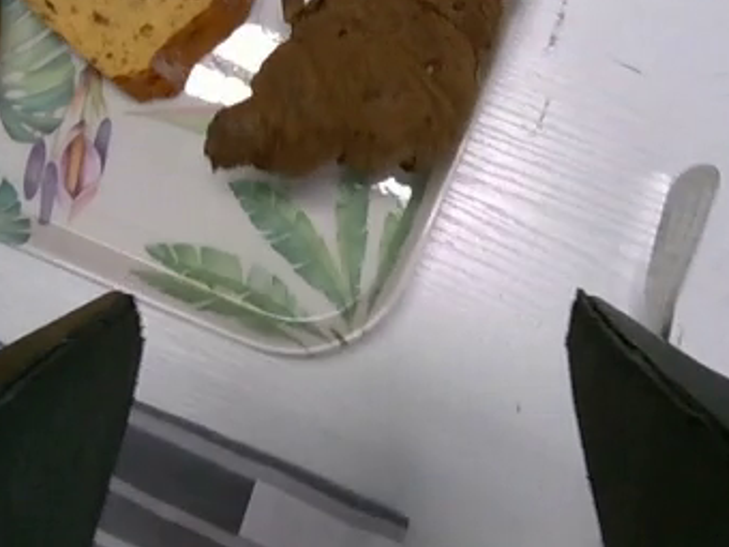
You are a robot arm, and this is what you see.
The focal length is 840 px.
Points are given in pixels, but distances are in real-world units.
The estimated distance from point 73,339 to point 610,520 is 83 mm.
In the depth comparison of point 470,348 and point 610,520, the closer one is point 610,520.
From the camera's viewpoint, the closer of point 455,18 and point 466,352 is point 455,18.
A straight line from point 455,18 to point 466,352 would be 127 mm long.
Point 56,460 appears at a camera distance of 117 mm.
